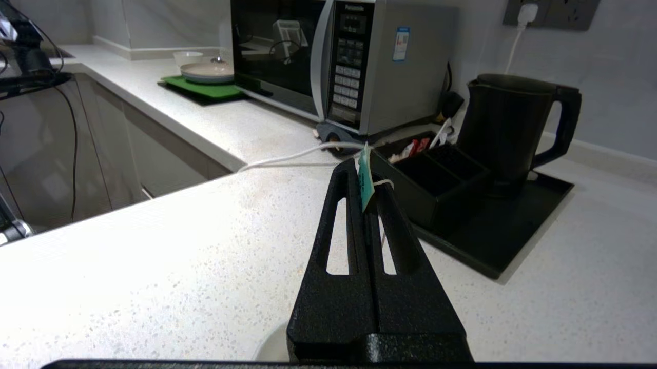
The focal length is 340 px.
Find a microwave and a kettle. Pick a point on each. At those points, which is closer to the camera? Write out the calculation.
Microwave: at (341, 60), depth ≈ 65.6 cm
Kettle: at (511, 99), depth ≈ 48.9 cm
Depths: 48.9 < 65.6
Closer: kettle
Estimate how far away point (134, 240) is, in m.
0.408
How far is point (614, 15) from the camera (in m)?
0.630
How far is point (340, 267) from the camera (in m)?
0.387
